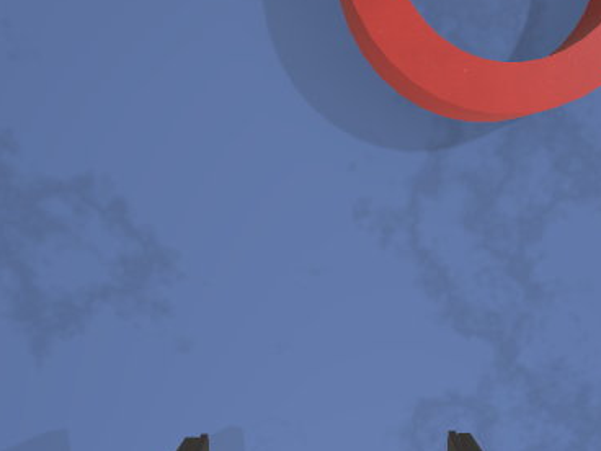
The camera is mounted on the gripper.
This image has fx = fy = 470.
Give me the range from the camera to the point at column 564, row 347.
6.9 inches

Give me the range from the camera to the point at column 64, row 103.
6.9 inches

Give me the range from the camera to the point at column 458, row 306.
6.9 inches

Give me the range from the camera to the point at column 500, row 237.
6.8 inches

Give me the range from the camera to the point at column 368, row 188.
6.8 inches

Give me the range from the camera to the point at column 170, row 115.
6.8 inches

How far is the point at column 56, row 448 from where the picture was taken?
7.5 inches

Find the real distance, not the image one, between the point at column 64, row 103 and the point at column 368, row 188.
4.3 inches

